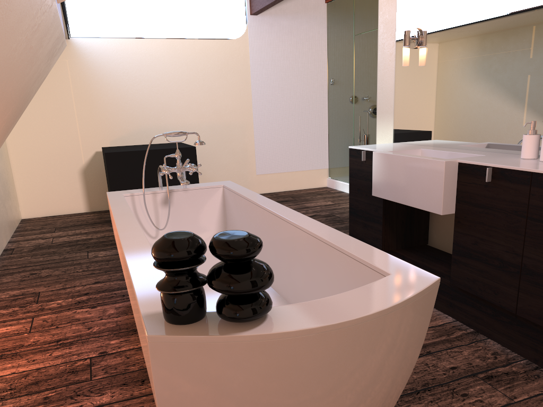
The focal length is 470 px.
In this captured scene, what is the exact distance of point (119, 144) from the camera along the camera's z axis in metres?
5.50

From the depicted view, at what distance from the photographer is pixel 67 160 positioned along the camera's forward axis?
533 cm

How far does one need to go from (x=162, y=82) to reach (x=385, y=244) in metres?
3.69

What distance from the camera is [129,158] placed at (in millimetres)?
4509

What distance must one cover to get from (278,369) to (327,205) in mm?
4372

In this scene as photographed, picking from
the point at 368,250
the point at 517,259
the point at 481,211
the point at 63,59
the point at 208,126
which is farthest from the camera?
the point at 208,126

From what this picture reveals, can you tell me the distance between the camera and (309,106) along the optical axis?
6253mm

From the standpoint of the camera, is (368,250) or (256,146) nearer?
(368,250)

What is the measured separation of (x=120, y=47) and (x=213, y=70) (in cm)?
110

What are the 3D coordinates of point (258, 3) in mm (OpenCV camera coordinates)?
(-151, -2539, 5448)

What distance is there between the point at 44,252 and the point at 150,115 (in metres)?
2.24

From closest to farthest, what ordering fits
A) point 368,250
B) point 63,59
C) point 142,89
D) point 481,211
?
point 368,250 < point 481,211 < point 63,59 < point 142,89

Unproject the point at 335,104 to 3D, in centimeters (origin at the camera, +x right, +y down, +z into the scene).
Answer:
(84, -154, 613)

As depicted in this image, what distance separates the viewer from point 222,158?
19.6 feet

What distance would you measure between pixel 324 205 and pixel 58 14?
3.75 m

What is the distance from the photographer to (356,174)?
3.16 metres

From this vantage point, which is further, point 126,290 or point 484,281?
point 126,290

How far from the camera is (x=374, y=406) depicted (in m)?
1.35

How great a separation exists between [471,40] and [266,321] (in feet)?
7.27

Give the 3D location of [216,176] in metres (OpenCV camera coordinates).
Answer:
(-0.71, -0.58, 6.01)

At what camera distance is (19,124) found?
5088mm

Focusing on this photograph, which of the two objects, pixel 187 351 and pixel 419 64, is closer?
pixel 187 351

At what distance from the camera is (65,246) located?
416cm
